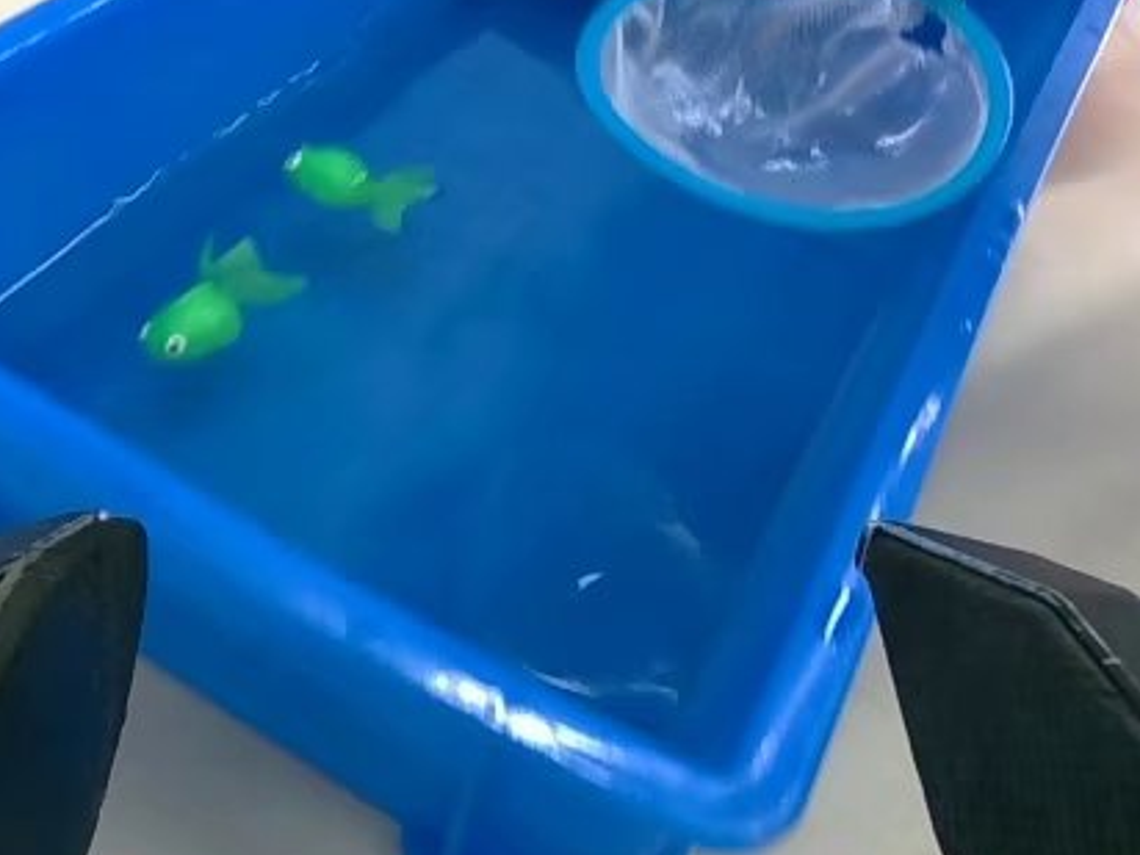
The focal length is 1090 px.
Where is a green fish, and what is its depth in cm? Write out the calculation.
Location: (333, 175)
Opposite edges: (285, 170), (417, 202)
Size in the image = sqrt((417 - 285)^2 + (202 - 170)^2) = 136 px
Physical size: about 3.5 cm
Distance from the camera = focal length * physical size / size in the image = 1090 * 3.5 / 136 = 28.1 cm
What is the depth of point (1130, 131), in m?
0.399
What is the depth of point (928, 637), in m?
0.089
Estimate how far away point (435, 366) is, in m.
0.253
